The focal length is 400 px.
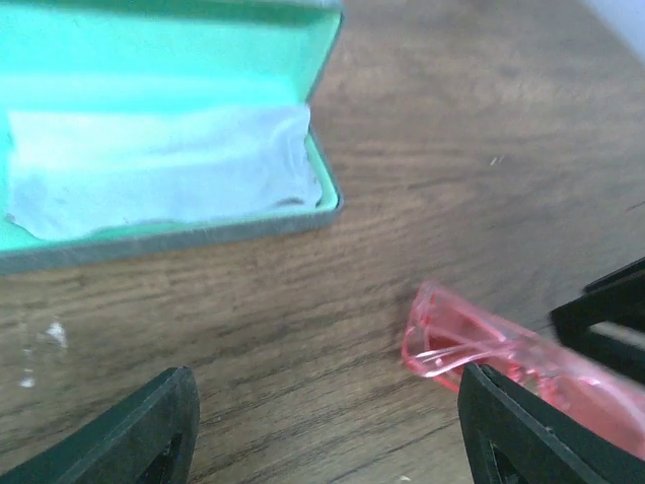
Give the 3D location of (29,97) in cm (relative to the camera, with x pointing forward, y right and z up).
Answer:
(16.5, -12.2, 6.0)

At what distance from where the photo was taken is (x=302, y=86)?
0.695ft

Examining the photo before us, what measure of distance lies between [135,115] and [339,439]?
0.166 m

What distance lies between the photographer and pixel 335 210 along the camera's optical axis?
193 millimetres

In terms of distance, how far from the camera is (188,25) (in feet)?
0.542

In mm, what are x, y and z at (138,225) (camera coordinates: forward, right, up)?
(173, -80, 7)

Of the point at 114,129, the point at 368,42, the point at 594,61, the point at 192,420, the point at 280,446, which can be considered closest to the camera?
the point at 192,420

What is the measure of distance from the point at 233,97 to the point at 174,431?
6.55 inches

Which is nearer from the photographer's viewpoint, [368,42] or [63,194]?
[63,194]

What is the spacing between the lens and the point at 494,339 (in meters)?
0.204

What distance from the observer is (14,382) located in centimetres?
13.6

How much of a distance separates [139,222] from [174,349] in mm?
57

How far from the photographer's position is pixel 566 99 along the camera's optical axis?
1.184ft

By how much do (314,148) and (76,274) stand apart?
0.125 metres

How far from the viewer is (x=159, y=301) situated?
0.536ft

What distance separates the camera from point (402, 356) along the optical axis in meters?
0.183

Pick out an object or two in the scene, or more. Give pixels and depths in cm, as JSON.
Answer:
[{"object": "case", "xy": [170, 59], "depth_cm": 18.0}, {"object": "pale cloth", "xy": [160, 176], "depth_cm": 18.6}, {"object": "sunglasses", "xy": [475, 338], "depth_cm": 20.3}]

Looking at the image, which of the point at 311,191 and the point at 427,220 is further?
the point at 427,220
